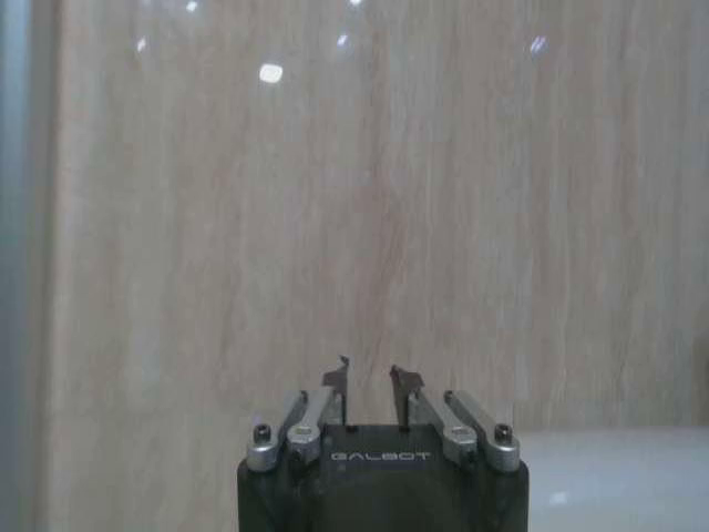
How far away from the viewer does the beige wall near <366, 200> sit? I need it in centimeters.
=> Around 41.9 centimeters
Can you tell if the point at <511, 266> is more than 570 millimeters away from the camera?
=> No
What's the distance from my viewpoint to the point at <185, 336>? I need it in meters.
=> Around 0.374 meters
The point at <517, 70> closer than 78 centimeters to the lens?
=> Yes
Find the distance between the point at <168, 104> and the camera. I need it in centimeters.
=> Around 38.3 centimeters
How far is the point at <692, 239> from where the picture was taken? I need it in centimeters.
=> Around 50.6 centimeters
